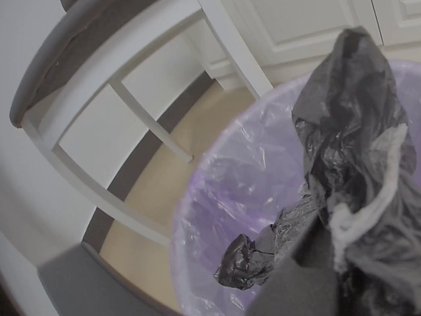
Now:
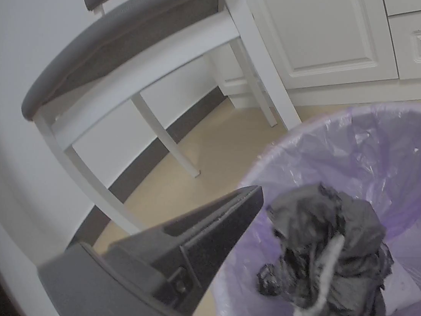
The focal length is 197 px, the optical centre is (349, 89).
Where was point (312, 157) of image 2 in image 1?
[279, 126]
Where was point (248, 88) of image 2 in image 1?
[232, 68]
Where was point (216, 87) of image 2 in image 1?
[203, 72]
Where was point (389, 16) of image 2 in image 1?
out of view
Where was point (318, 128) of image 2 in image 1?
[282, 94]
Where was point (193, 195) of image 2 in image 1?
[188, 181]
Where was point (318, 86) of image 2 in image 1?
[303, 59]
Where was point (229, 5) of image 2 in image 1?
out of view
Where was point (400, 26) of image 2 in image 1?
out of view
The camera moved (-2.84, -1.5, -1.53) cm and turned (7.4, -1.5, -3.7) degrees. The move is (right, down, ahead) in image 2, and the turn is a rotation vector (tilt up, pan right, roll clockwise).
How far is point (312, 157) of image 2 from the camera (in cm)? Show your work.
Same point in image 1: (279, 126)
Lens distortion: small
Without the rotation = (279, 126) rotated by (-7.4, 1.5, 3.7) degrees = (280, 148)
Shift in x = 280 - 312 = -32 px
Pixels from centre = 280 - 349 = -69 px
Depth = (focal length · move right - pixels from centre · move ahead) / shift = (197 · (-2.84) - (-69) · (-1.53)) / (-32) = (-559.48 - 105.57) / (-32) = -665.05 / (-32) = 20.8 cm
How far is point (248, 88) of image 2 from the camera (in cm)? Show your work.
Same point in image 1: (232, 68)
Lens distortion: too large to triangulate
Estimated depth ≈ 76.4 cm
